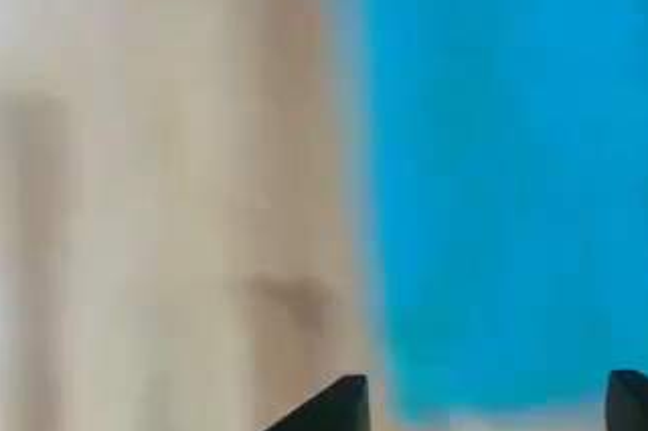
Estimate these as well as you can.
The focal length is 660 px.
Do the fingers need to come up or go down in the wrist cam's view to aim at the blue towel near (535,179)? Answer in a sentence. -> That's a move up.
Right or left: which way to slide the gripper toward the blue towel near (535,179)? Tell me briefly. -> Right, as far as I can tell.
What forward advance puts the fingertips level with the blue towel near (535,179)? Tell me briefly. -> About 8.9 cm.
